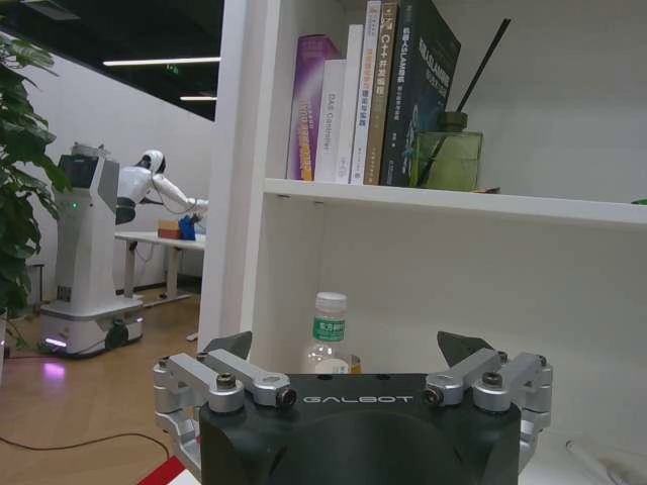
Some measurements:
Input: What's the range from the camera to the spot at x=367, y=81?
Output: 50.1 cm
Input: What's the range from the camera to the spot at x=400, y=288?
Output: 67.9 cm
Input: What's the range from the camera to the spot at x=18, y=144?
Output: 175.5 cm
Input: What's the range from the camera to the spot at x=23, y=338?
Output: 267.6 cm
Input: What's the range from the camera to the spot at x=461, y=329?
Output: 64.9 cm
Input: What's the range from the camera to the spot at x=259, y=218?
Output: 50.1 cm
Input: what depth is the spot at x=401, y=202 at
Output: 44.6 cm
